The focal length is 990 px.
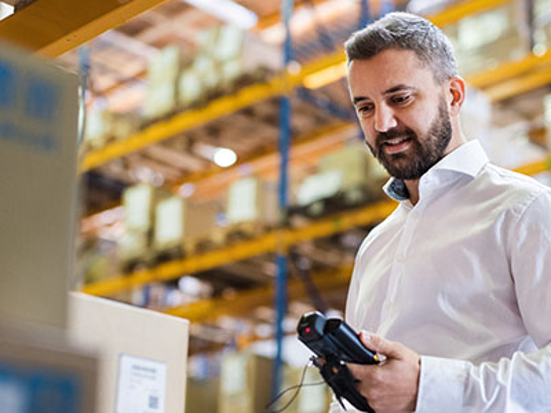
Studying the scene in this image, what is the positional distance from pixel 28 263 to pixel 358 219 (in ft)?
19.0

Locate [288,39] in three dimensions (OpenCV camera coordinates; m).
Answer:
(0.11, -1.35, 7.94)

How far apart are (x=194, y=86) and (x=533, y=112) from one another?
280 centimetres

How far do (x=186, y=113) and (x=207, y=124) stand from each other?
305 millimetres

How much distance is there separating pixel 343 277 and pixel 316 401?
1.16m

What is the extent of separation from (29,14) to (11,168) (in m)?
0.97

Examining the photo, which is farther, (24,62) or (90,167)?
(90,167)

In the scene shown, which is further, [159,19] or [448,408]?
[159,19]

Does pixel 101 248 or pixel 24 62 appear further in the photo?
pixel 101 248

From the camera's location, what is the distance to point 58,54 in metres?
2.10

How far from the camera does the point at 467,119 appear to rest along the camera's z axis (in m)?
6.03

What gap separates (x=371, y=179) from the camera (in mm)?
6726

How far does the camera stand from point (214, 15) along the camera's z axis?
10.8 metres

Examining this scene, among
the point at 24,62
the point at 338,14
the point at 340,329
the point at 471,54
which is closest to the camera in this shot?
the point at 24,62

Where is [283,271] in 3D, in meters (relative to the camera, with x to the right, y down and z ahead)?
(0.06, 0.49, 7.40)

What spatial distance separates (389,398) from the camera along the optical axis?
5.70 feet

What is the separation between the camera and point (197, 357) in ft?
37.6

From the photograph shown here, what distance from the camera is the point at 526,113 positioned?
7801 millimetres

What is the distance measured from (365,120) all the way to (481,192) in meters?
0.30

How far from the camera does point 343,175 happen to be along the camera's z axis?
6874mm

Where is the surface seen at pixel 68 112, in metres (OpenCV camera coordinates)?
(-0.23, -0.11, 1.11)

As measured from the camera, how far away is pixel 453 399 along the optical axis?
5.73 feet

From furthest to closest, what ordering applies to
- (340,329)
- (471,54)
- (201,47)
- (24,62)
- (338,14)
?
(338,14), (201,47), (471,54), (340,329), (24,62)
